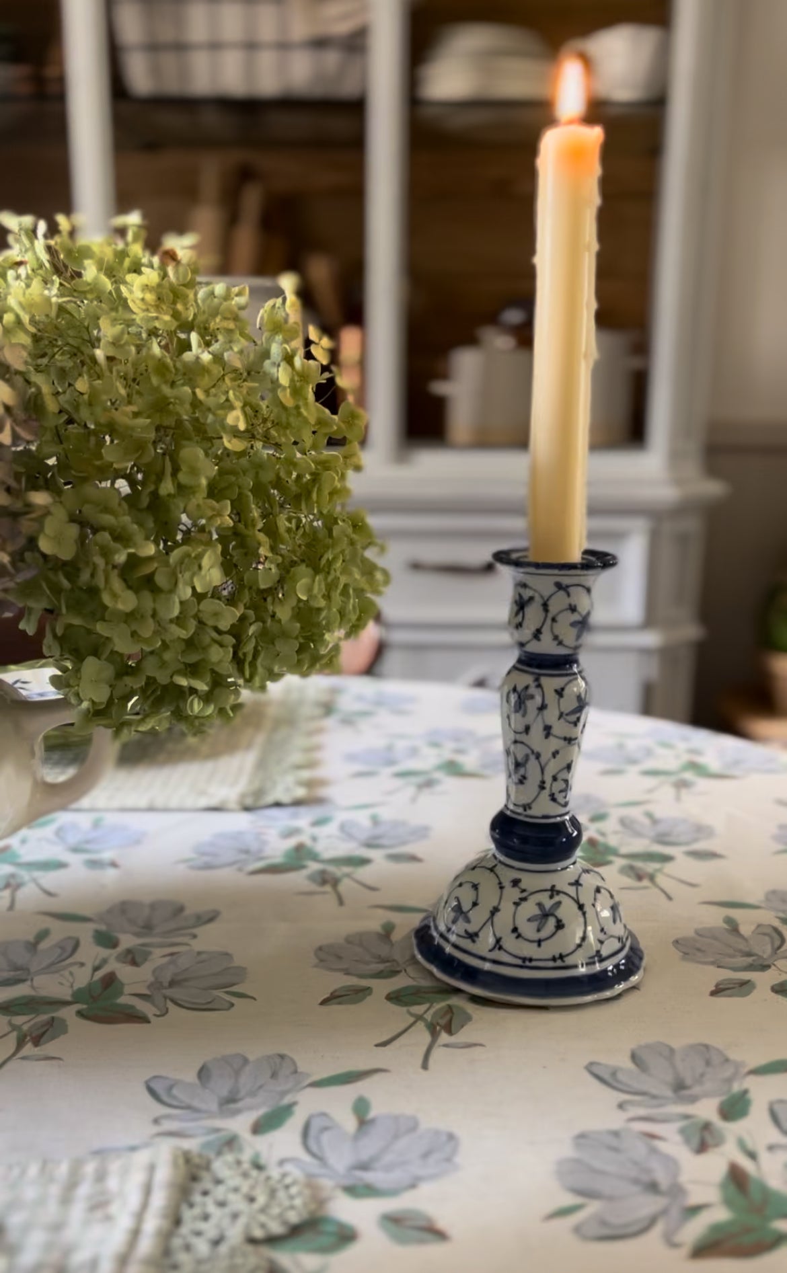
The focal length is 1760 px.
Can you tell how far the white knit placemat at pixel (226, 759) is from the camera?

That's 111.2 cm.

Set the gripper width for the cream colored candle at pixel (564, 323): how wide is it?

2.6 cm or so.

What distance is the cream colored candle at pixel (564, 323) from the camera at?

It's roughly 79.6 cm from the lens.

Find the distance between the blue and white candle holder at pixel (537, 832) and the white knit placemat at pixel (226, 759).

Just about 33.3 cm.

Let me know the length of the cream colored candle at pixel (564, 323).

About 22.8 cm.

